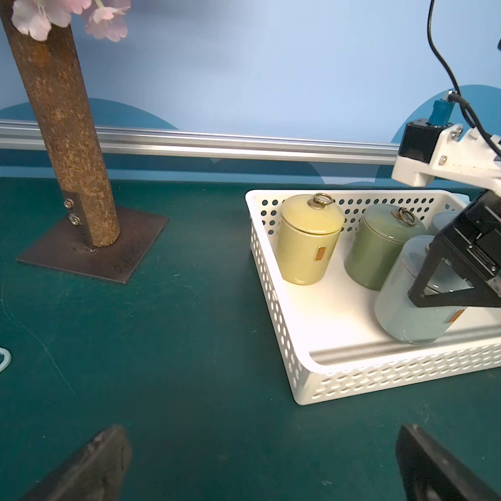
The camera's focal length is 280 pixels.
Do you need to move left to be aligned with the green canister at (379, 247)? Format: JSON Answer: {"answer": false}
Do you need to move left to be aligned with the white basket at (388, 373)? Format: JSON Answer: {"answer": false}
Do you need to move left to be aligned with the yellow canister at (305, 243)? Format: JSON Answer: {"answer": false}
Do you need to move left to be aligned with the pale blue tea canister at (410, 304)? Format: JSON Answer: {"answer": false}
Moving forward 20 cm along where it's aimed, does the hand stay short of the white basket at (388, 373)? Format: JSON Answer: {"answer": false}
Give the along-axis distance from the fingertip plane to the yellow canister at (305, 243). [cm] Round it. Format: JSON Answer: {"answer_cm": 24}
